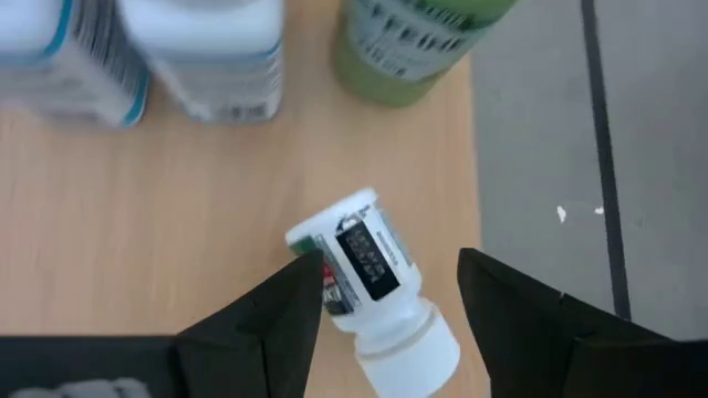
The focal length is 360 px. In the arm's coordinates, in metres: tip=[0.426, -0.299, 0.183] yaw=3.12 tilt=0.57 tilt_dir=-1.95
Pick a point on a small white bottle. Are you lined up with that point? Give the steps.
Small white bottle: at (371, 281)
Where the gripper would land: (384, 260)
Error right in the picture ≈ -0.005 m
Error up in the picture ≈ -0.007 m
Picture right, in the arm's axes = (cos(yaw), sin(yaw)) = (cos(3.12), sin(3.12)) = (-1.000, 0.022)
Picture up, in the arm's axes = (-sin(yaw), cos(yaw)) = (-0.022, -1.000)
Move = error right × picture right + error up × picture up = -0.005 × (-1.000, 0.022) + (-0.007) × (-0.022, -1.000) = (0.005, 0.007) m
Target = tip + move = (0.426, -0.299) + (0.005, 0.007) = (0.431, -0.292) m
Length of the move = √(0.005² + 0.007²) = 0.009 m
Lined up (within 0.02 m)? 0.009 < 0.02, so yes
